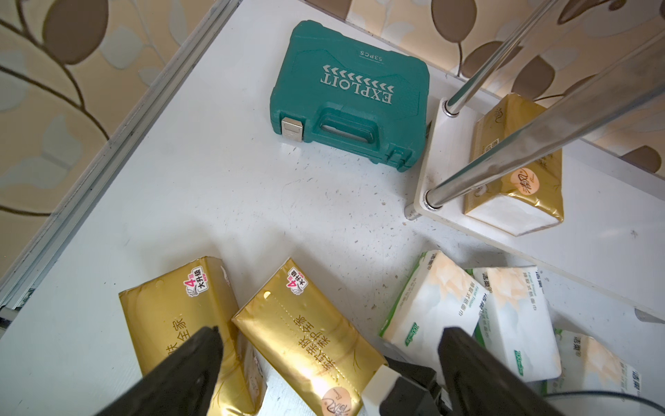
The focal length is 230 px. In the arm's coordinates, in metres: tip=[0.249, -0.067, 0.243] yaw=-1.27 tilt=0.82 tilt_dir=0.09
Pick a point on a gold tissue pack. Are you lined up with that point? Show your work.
Gold tissue pack: at (306, 338)
Going straight down, the gripper lands at: (297, 310)
Error right in the image ≈ 0.010 m
Error up in the image ≈ -0.026 m
Image right, in the arm's axes = (cos(yaw), sin(yaw)) = (cos(-1.27), sin(-1.27)) = (0.296, -0.955)
Image up, in the arm's axes = (-sin(yaw), cos(yaw)) = (0.955, 0.296)
Move = error right · image right + error up · image up = 0.010 · (0.296, -0.955) + (-0.026) · (0.955, 0.296) = (-0.022, -0.017) m
Goal = tip + move = (0.249, -0.067) + (-0.022, -0.017) = (0.227, -0.084) m
Length of the move = √((-0.022)² + (-0.017)²) = 0.028 m
Lined up (within 0.02 m)? 0.028 ≥ 0.02, so no
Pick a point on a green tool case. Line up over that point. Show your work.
Green tool case: at (349, 91)
Going straight down, the gripper lands at: (297, 310)
Error right in the image ≈ 0.068 m
Error up in the image ≈ 0.293 m
Image right, in the arm's axes = (cos(yaw), sin(yaw)) = (cos(-1.27), sin(-1.27)) = (0.296, -0.955)
Image up, in the arm's axes = (-sin(yaw), cos(yaw)) = (0.955, 0.296)
Move = error right · image right + error up · image up = 0.068 · (0.296, -0.955) + 0.293 · (0.955, 0.296) = (0.300, 0.022) m
Goal = tip + move = (0.249, -0.067) + (0.300, 0.022) = (0.549, -0.045) m
Length of the move = √(0.300² + 0.022²) = 0.301 m
Already lined up (within 0.02 m)? 0.301 ≥ 0.02, so no
